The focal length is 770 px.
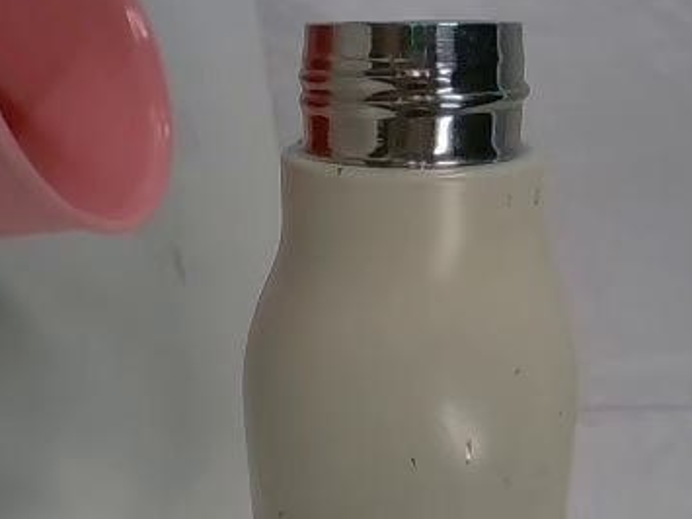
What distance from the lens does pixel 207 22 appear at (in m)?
0.445

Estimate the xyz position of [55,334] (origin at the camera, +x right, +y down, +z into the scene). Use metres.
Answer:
(-0.099, 0.026, 0.265)

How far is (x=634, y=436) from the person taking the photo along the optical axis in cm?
51.1

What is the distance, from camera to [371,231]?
5.01 inches

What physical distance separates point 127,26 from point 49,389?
0.132 meters

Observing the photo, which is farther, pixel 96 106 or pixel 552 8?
pixel 552 8

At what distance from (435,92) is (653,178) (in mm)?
438

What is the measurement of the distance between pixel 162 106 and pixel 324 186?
0.072m

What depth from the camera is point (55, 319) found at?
0.266 metres

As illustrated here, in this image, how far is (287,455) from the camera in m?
0.141

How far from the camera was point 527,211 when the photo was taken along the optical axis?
0.133m

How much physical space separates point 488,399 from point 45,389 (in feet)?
0.574

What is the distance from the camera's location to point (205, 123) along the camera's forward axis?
0.416 metres

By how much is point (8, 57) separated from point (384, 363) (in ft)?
0.393

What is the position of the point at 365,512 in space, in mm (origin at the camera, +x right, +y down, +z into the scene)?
(4, 46, 136)

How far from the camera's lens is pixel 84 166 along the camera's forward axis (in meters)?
0.182

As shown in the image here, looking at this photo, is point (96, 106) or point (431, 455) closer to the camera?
point (431, 455)

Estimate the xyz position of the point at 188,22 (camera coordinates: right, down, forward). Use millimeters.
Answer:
(-83, -124, 418)

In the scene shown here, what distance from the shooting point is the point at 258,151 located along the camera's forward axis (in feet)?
1.584

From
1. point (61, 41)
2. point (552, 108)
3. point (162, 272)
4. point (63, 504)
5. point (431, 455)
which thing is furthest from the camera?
point (552, 108)

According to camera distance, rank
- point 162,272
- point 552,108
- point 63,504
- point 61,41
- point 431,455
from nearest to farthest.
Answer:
1. point 431,455
2. point 61,41
3. point 63,504
4. point 162,272
5. point 552,108

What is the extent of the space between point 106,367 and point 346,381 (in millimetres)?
181
